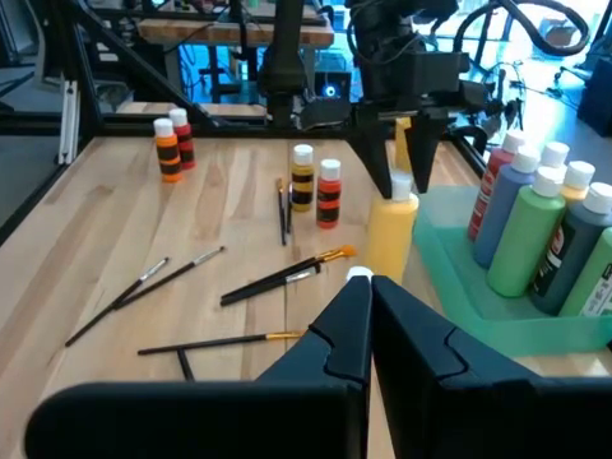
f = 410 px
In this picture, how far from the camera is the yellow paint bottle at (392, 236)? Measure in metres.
0.419 metres

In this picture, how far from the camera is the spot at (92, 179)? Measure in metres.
0.695 metres

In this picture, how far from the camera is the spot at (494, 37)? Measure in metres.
4.477 metres

